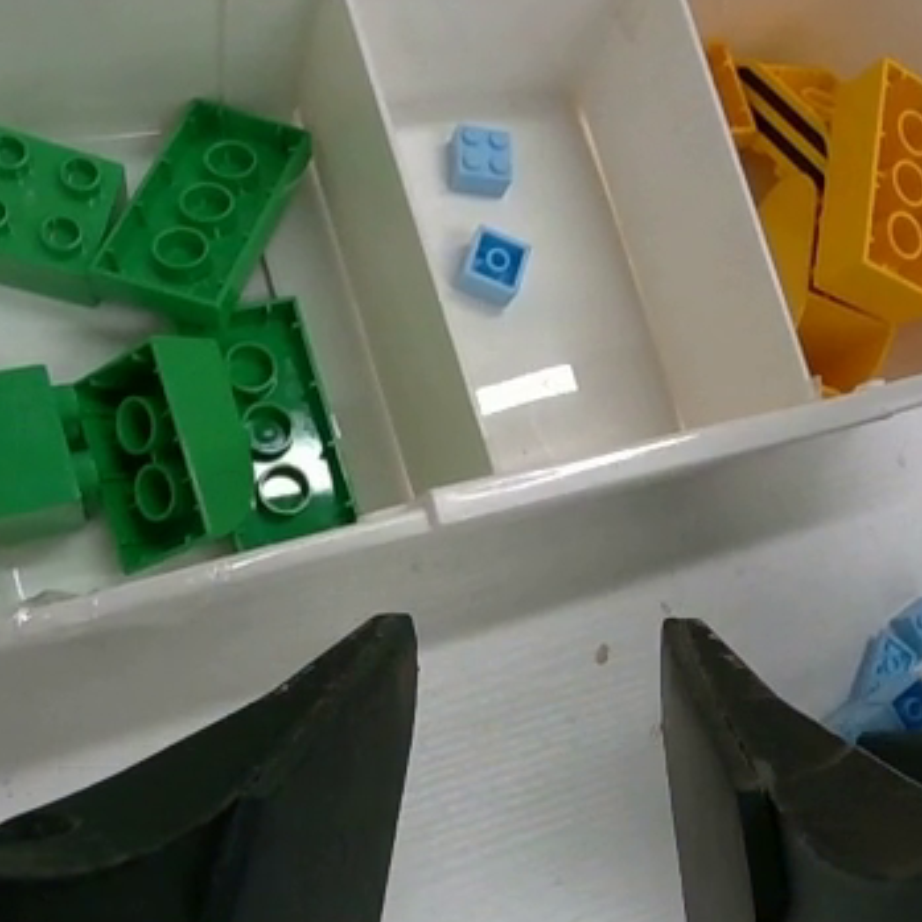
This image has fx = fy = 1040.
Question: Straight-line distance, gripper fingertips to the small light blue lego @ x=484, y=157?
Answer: 189 millimeters

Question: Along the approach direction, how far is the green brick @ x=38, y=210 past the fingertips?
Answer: 126 millimeters

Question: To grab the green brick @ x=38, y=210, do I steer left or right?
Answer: left

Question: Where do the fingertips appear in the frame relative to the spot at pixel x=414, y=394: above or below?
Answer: below

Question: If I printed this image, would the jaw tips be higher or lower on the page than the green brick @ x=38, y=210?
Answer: lower

